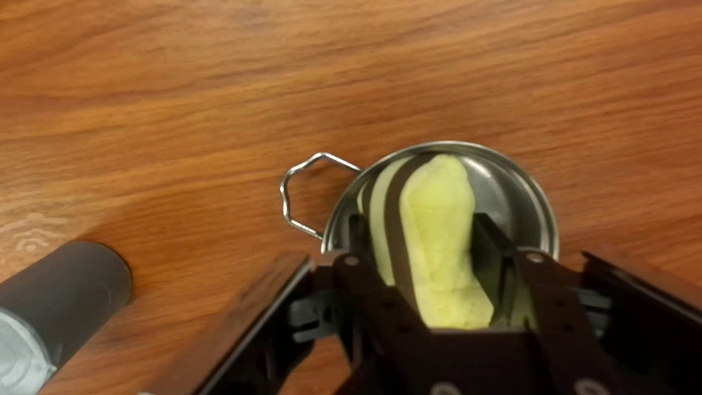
Could you figure out which of the spot at pixel x=547, y=139 and the spot at pixel x=29, y=296 is farther away? Answer in a sentence. Answer: The spot at pixel x=547, y=139 is farther.
Find the depth of the spot at pixel x=318, y=357. Answer in a sentence. Answer: I'd say 23.4 centimetres.
Could you tell me how far apart the spot at pixel x=318, y=357 and the spot at pixel x=29, y=296 really are? Answer in a sentence. Answer: That's roughly 14.2 centimetres.
Next: depth of the spot at pixel x=599, y=78 minus depth of the spot at pixel x=548, y=266. Answer in a sentence. Answer: My estimate is 6.9 centimetres.
Measure the straight-line distance from the spot at pixel x=548, y=266 to the spot at pixel x=201, y=272. Answer in a sentence. Answer: I'd say 17.1 centimetres.
depth from camera for the spot at pixel x=61, y=188
Tell me briefly. Answer: Approximately 20.3 centimetres.
What's the z-distance of the spot at pixel x=201, y=272 from the camera? Answer in a sentence. Answer: It's about 21.7 centimetres away.
